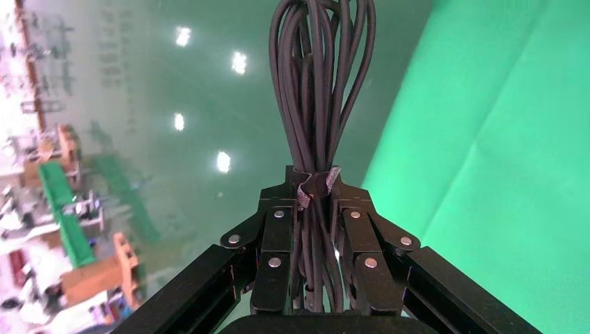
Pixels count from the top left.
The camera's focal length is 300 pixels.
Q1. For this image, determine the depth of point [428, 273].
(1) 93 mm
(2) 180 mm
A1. 1

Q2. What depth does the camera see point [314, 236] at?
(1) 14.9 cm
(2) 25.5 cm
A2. 1

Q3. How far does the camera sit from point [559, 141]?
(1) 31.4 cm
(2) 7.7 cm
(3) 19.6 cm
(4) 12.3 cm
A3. 1

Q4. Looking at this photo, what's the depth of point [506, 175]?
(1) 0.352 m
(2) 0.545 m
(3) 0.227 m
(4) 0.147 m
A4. 1

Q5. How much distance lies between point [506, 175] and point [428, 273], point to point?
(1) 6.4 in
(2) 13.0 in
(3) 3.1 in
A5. 2

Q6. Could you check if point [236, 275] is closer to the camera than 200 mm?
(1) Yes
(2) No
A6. 1

